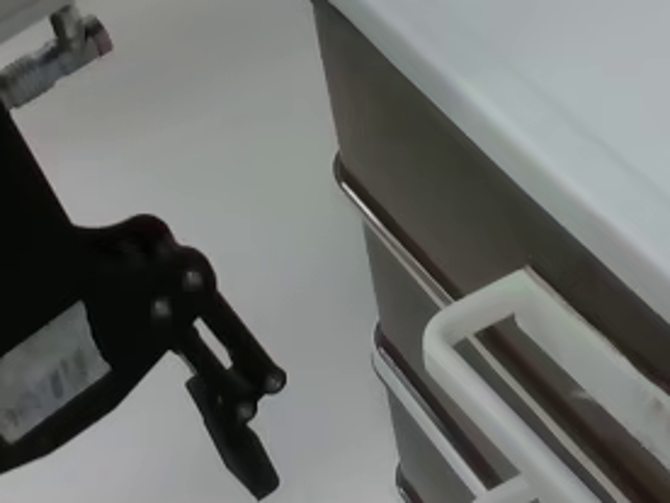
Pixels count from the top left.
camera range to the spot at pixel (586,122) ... 33.5 centimeters
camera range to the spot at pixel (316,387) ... 64.0 centimeters
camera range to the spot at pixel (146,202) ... 72.7 centimeters
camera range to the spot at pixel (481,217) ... 37.6 centimeters
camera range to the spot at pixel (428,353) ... 36.5 centimeters
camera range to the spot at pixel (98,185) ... 73.8 centimeters
